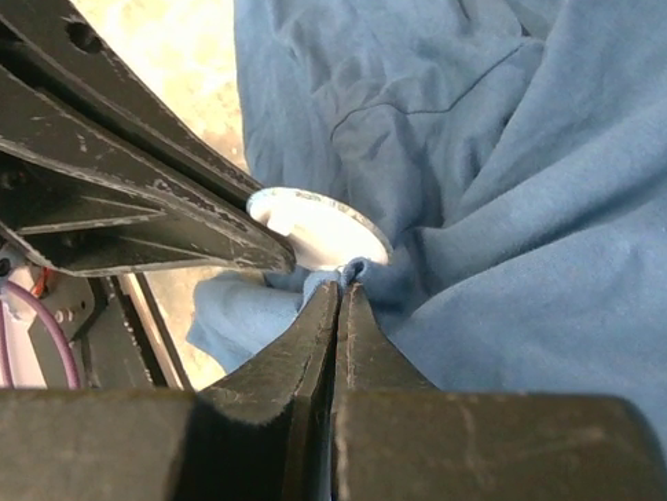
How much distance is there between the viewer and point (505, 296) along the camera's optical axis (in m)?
0.169

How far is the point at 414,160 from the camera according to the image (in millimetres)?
208

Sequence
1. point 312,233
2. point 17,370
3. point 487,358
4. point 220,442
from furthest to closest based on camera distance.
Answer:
point 17,370 > point 487,358 > point 312,233 > point 220,442

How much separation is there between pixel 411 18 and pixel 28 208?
16.1cm

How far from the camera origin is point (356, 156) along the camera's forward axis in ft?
0.728

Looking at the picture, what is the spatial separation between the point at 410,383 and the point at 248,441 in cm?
4.2

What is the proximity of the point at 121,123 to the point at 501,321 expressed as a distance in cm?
12.7

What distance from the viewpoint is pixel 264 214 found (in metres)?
0.153

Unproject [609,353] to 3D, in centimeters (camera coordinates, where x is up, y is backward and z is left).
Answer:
(-3.3, -17.2, -9.0)

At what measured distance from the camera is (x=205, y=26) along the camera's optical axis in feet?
1.063

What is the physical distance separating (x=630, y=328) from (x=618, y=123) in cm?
6.8

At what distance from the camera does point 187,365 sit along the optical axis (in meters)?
0.344

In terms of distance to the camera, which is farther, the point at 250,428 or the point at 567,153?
the point at 567,153

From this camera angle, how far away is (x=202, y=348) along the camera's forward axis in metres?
0.293

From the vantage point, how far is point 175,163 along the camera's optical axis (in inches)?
5.92

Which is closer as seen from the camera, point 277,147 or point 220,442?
point 220,442

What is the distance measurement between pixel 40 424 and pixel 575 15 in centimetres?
19.6

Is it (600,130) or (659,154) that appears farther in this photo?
(600,130)

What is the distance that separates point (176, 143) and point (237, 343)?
13.4 centimetres

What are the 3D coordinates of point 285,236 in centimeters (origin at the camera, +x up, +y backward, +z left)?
(0.4, -15.8, 1.4)

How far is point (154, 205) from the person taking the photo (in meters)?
0.156

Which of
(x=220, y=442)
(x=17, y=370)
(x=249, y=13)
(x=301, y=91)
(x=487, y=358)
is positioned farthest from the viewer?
(x=17, y=370)

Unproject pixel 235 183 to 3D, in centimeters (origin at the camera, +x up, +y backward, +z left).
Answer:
(1.9, -15.5, 2.8)
